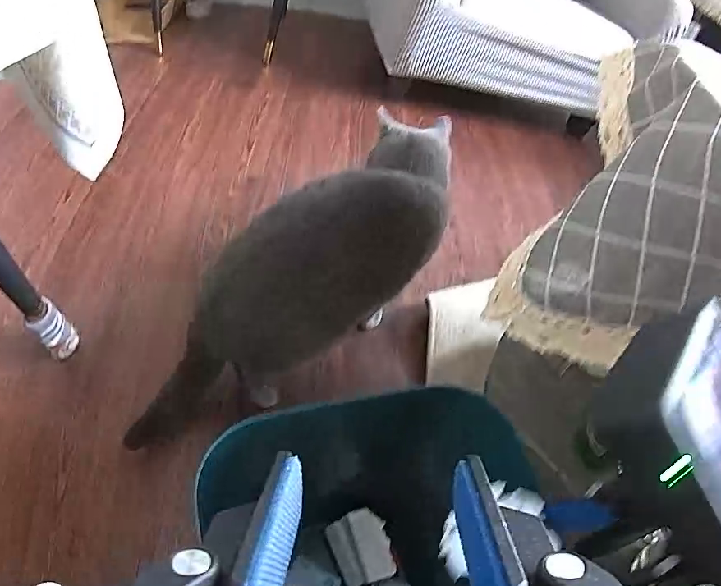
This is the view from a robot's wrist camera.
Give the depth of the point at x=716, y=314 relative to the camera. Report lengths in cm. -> Roughly 13.7 centimetres
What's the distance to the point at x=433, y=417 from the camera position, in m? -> Roughly 0.366 metres
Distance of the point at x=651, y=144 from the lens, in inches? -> Roughly 10.4 inches
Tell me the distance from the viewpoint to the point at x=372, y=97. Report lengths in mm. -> Roughly 1170 millimetres
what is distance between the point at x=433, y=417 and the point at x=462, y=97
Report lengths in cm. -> Roughly 111.9 centimetres
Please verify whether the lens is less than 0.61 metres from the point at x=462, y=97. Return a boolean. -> False
